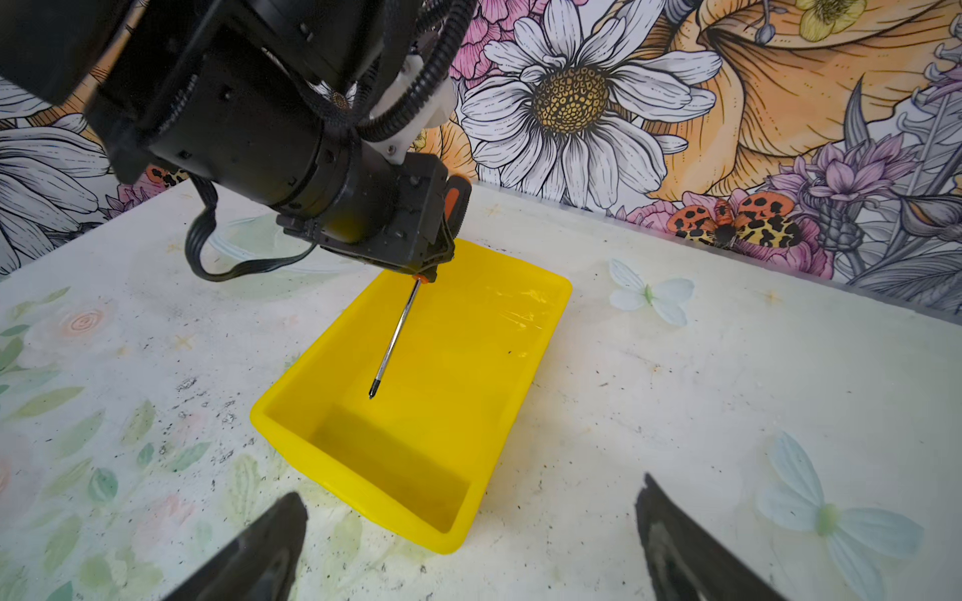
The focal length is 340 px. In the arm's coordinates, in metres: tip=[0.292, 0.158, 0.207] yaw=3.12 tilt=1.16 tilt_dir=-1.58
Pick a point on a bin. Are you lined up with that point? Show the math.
Bin: at (291, 416)
Where the gripper would land if lowered straight down: (474, 573)
Gap right in the picture ≈ -0.149 m
Gap up in the picture ≈ 0.096 m
Picture right, in the arm's axes = (cos(yaw), sin(yaw)) = (cos(3.12), sin(3.12)) = (-1.000, 0.022)
Picture up, in the arm's axes = (-sin(yaw), cos(yaw)) = (-0.022, -1.000)
Move = gap right × picture right + gap up × picture up = -0.149 × (-1.000, 0.022) + 0.096 × (-0.022, -1.000) = (0.147, -0.099) m
New position = tip + move = (0.292, 0.158) + (0.147, -0.099) = (0.439, 0.059) m
Distance to move = √(0.147² + (-0.099)²) = 0.177 m
Lined up (within 0.02 m)? 0.177 ≥ 0.02, so no
